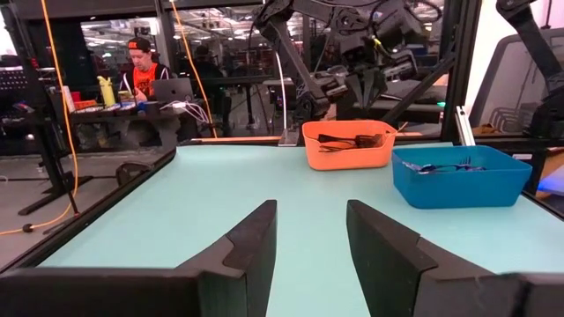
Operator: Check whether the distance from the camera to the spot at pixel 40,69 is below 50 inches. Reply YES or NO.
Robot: NO
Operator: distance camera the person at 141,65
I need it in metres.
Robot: Approximately 2.296 metres
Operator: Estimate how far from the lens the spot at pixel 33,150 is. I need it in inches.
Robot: Approximately 142.8 inches
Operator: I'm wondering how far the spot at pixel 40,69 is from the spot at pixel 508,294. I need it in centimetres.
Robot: Approximately 256.9 centimetres
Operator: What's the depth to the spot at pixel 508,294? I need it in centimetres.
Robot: Approximately 3.8 centimetres
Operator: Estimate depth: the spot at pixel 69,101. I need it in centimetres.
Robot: Approximately 206.6 centimetres
